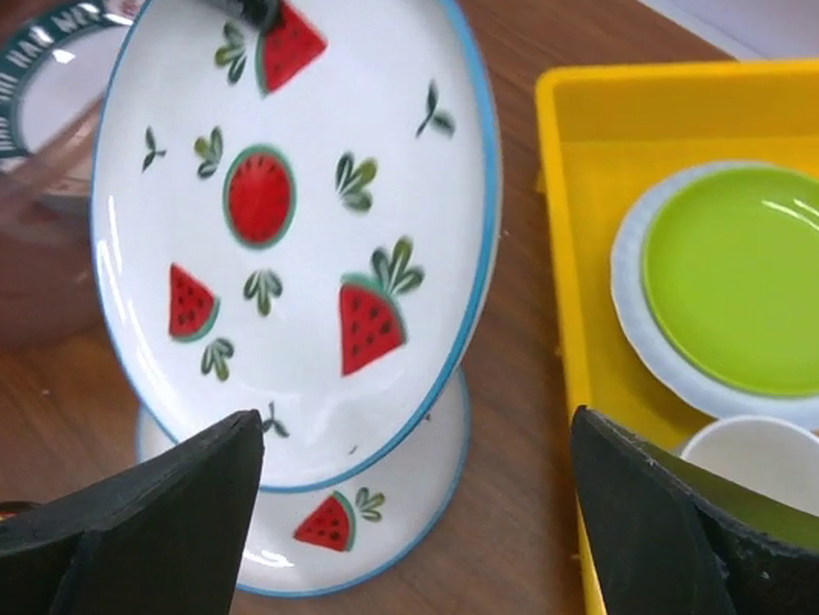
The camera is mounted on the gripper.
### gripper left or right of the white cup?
left

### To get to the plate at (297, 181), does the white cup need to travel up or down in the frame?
up

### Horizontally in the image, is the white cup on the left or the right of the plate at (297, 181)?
right

